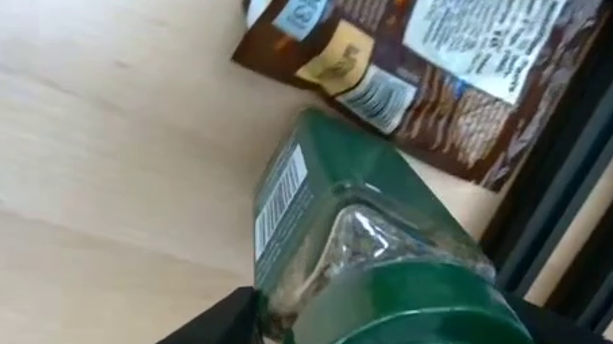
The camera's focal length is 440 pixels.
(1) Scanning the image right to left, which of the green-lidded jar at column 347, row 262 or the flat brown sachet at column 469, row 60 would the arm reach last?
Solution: the green-lidded jar
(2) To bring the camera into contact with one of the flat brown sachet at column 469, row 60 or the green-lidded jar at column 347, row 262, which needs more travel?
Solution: the flat brown sachet
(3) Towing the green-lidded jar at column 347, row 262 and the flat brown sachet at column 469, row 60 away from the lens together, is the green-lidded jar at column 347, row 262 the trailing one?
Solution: yes
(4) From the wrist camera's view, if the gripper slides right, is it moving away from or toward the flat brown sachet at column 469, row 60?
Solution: toward
